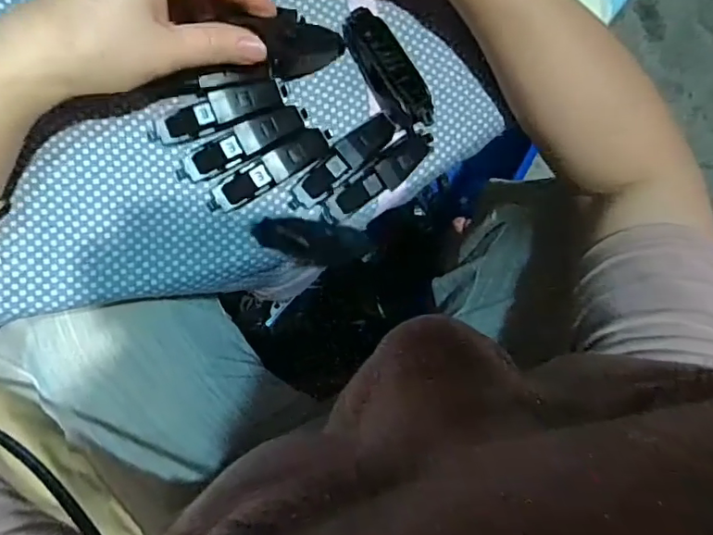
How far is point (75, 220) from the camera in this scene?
296 mm

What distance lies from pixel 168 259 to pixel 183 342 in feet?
0.351

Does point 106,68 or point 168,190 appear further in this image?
point 168,190

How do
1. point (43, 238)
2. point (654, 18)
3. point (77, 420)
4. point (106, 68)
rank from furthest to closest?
point (654, 18)
point (77, 420)
point (43, 238)
point (106, 68)

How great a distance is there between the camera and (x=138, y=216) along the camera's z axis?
30.3 centimetres

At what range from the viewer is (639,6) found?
1.311 meters

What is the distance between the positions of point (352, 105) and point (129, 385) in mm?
231

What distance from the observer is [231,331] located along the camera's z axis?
0.457 meters

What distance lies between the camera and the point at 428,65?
0.339m

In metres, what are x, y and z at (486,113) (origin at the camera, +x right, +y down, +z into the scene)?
(0.084, -0.099, 0.345)

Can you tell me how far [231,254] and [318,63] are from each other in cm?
12.8

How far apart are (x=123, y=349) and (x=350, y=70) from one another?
227 millimetres

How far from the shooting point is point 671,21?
1287 mm

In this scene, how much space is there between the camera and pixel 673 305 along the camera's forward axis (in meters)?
0.283

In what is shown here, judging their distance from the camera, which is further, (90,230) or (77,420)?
(77,420)

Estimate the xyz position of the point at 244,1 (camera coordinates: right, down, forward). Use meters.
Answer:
(-0.058, -0.138, 0.277)

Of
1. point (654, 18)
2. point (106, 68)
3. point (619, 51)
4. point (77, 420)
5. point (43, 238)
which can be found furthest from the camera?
point (654, 18)

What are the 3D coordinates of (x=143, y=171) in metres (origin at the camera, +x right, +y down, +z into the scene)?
(-0.121, -0.055, 0.305)

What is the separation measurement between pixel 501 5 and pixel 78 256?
275 millimetres

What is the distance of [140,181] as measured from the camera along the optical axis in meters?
0.304

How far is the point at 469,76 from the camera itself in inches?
13.56

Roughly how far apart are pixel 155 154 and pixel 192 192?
1.18 inches
